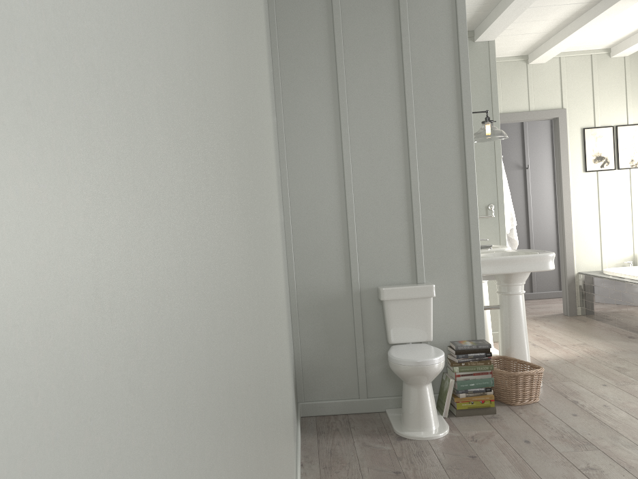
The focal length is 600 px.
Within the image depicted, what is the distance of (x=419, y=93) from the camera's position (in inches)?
146

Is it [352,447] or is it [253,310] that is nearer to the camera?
[253,310]

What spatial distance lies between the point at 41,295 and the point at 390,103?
3.61 metres

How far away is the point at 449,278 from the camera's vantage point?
3.74 m

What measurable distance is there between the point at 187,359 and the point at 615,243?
689 cm

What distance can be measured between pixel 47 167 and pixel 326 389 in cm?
362

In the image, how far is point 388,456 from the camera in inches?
120

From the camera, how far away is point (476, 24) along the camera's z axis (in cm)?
529

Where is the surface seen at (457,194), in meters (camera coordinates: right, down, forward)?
(0.84, -0.27, 3.73)

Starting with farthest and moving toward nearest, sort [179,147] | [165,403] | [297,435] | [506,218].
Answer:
[506,218], [297,435], [179,147], [165,403]

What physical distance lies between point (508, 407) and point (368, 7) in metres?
2.56

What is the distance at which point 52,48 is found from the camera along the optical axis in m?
0.27

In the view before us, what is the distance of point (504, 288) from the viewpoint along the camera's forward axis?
4124 mm

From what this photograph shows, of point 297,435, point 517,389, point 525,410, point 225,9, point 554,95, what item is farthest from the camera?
point 554,95

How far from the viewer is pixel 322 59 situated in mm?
3685

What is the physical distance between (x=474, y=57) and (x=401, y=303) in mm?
2861

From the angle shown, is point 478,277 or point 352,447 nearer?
point 352,447

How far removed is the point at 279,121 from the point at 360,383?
169 centimetres

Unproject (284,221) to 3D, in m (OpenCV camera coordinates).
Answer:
(-0.21, -0.11, 3.70)

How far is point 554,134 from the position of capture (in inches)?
261

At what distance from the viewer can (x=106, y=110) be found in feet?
1.13

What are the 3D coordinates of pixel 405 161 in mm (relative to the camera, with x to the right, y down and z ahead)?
(527, -474, 3716)
